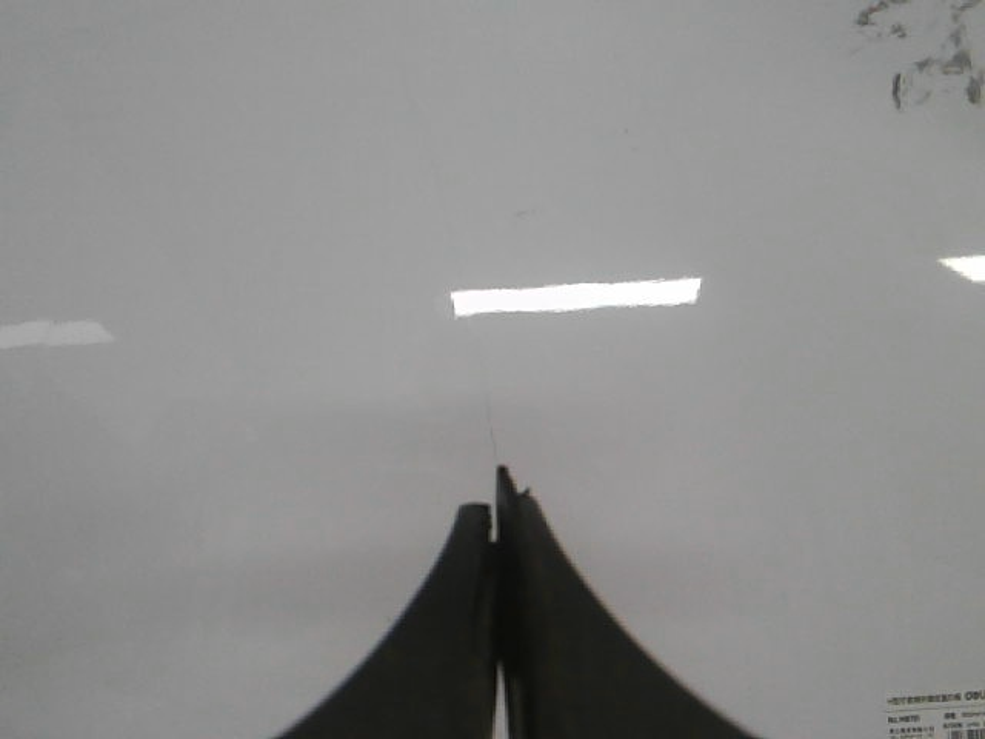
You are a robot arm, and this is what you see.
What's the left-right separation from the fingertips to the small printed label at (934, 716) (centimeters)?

17.4 cm right to line up with the small printed label at (934, 716).

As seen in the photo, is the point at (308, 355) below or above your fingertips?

In the photo, the point at (308, 355) is above the fingertips.

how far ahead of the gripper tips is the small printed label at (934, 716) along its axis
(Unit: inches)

Around 5.4 in forward.

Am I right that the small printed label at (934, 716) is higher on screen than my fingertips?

No.

